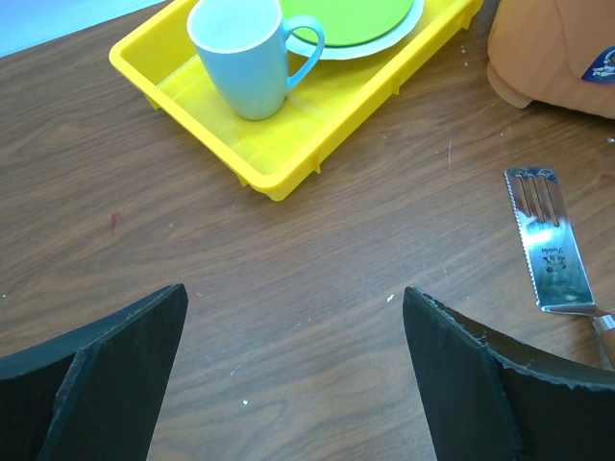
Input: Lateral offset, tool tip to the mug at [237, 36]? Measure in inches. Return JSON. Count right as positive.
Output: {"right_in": -2.3}
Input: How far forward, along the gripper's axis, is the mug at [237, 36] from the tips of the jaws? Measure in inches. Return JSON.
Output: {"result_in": 11.2}
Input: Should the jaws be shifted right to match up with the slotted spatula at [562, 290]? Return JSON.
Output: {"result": true}
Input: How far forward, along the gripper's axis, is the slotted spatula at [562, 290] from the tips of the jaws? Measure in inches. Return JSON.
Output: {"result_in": 3.7}
